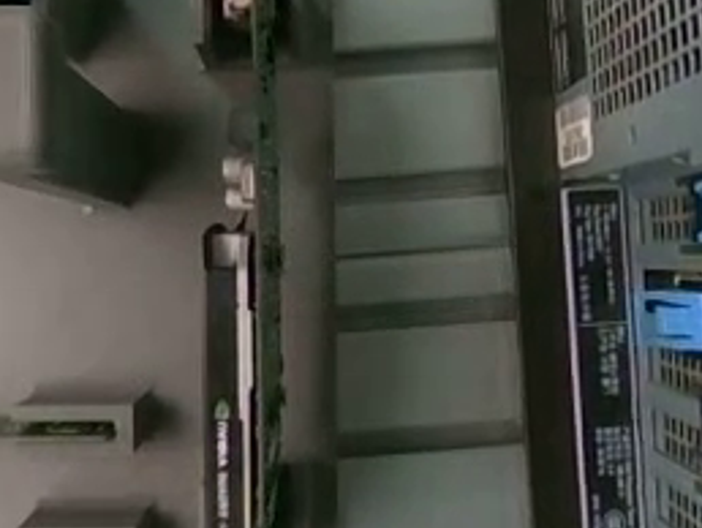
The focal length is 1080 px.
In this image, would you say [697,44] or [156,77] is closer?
[697,44]

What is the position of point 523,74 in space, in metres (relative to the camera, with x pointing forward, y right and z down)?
(0.322, 0.052, -0.056)

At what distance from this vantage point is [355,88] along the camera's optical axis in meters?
0.337

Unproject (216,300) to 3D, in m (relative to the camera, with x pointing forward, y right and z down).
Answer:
(0.261, -0.033, 0.009)

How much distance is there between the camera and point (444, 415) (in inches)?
13.36

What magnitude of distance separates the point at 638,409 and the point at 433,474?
0.066 metres

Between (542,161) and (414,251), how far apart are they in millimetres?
49

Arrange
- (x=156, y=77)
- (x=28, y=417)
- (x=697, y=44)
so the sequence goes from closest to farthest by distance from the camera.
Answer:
1. (x=697, y=44)
2. (x=28, y=417)
3. (x=156, y=77)

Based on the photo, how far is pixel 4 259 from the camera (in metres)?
0.330

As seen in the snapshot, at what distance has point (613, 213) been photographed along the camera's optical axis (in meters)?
0.322

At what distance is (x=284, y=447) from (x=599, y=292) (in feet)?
0.353

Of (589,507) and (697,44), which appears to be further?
(589,507)

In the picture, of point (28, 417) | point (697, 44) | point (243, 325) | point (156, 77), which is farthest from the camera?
point (156, 77)

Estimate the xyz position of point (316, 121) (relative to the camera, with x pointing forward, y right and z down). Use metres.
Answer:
(0.333, -0.011, -0.044)

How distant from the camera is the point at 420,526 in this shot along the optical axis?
0.340m

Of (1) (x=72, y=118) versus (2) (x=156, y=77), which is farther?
(2) (x=156, y=77)

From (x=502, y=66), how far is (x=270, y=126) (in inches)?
3.32

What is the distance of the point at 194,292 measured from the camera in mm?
332

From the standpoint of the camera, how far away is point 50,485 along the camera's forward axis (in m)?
0.330

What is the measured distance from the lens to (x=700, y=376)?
8.30 inches

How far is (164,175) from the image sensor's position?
332 millimetres

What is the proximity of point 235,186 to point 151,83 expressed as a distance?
0.277 ft

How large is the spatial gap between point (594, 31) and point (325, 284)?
0.369 feet
